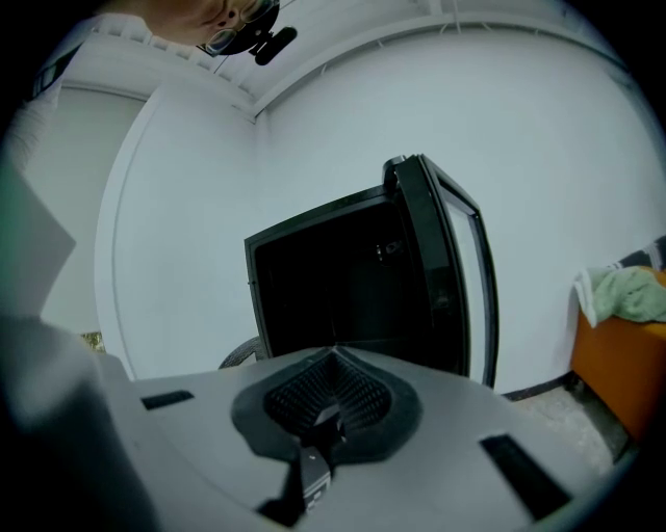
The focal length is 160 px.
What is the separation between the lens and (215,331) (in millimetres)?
721

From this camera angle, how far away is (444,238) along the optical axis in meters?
0.155

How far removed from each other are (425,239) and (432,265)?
0.105ft

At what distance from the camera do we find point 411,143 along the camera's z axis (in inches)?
26.15

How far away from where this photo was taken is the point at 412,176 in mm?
171

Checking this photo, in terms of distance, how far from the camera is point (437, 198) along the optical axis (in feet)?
0.514

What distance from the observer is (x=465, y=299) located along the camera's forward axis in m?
0.145

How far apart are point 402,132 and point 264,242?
946mm

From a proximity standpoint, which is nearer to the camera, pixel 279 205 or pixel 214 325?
pixel 214 325

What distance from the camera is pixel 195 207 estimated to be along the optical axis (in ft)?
2.366

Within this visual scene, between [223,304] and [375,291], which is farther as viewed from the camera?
[223,304]

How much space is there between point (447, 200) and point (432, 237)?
13.4 centimetres

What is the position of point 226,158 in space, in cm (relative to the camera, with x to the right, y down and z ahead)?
(-81.9, -83.4, 91.6)

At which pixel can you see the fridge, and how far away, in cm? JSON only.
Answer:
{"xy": [334, 280], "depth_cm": 57.9}

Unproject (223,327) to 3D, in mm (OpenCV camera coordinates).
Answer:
(-637, 347, 764)

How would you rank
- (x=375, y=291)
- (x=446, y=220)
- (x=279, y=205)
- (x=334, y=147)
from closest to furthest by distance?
(x=446, y=220) → (x=375, y=291) → (x=334, y=147) → (x=279, y=205)

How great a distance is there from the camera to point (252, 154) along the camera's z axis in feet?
3.747

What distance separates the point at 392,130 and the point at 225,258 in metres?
1.254
